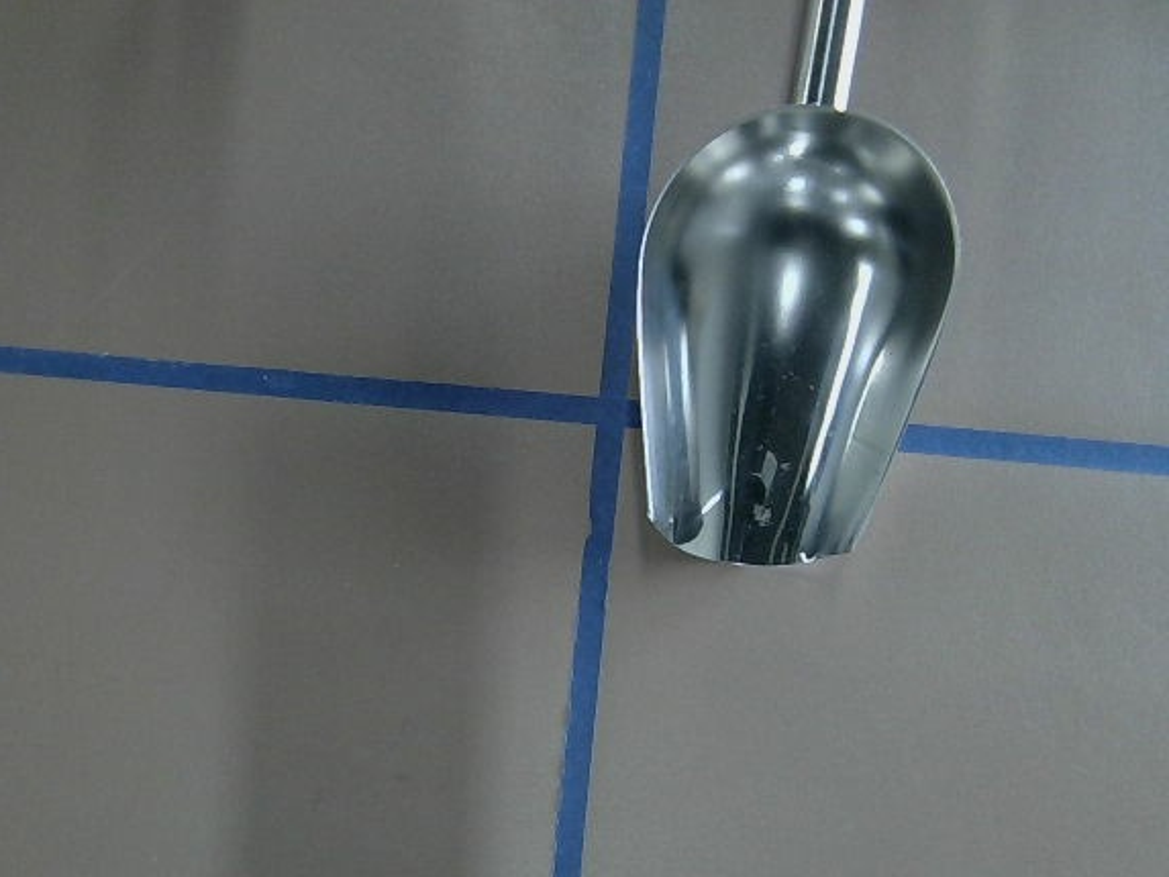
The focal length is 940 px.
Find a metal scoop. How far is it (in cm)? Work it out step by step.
Position in the image: (792, 343)
Edge pixels: (637, 280), (951, 280)
Size in pixels = 951 − 637 = 314 px
True size ≈ 9.6 cm
Depth = focal length × true size / size in pixels = 940 × 9.6 / 314 = 28.7 cm
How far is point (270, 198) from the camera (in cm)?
34.6
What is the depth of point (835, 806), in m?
0.332
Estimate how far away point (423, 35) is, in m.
0.342
